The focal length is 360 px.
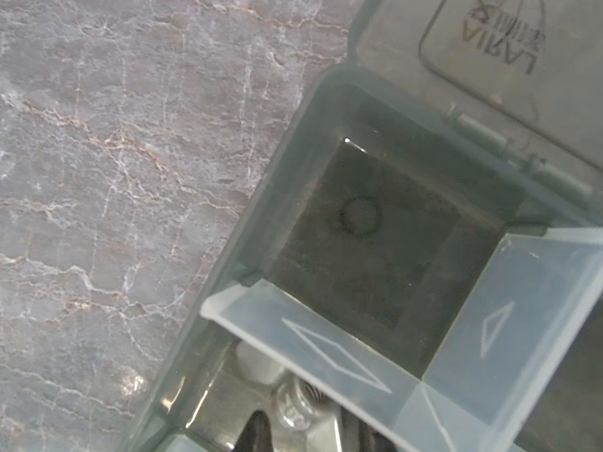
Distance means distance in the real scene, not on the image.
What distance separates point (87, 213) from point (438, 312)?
0.14 m

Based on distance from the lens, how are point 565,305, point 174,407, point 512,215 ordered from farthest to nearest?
point 174,407, point 512,215, point 565,305

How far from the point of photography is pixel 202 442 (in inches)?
5.52

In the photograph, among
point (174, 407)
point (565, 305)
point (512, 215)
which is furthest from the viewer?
point (174, 407)

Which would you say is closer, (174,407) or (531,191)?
(531,191)

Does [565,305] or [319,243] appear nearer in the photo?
[565,305]

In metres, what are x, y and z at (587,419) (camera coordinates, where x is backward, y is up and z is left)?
(-0.125, -0.065, -0.102)

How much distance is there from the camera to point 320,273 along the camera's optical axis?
134mm

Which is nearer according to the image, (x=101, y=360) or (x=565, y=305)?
(x=565, y=305)

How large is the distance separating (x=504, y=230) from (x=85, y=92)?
169 mm

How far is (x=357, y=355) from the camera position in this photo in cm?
11.6

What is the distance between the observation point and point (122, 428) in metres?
0.15

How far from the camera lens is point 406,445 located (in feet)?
0.26

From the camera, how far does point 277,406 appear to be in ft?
0.45

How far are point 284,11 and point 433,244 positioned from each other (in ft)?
0.33

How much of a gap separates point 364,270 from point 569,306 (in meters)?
0.07

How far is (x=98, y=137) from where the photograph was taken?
14.9cm

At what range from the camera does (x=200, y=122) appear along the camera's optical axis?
14.4 cm

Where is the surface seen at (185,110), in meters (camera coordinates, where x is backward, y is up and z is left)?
(-0.145, 0.043, 0.045)

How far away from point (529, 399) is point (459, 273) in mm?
57

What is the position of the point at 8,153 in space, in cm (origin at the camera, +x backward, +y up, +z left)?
(-15.3, 2.8, 12.1)

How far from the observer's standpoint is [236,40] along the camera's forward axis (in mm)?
143

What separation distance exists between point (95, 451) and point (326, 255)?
0.399ft
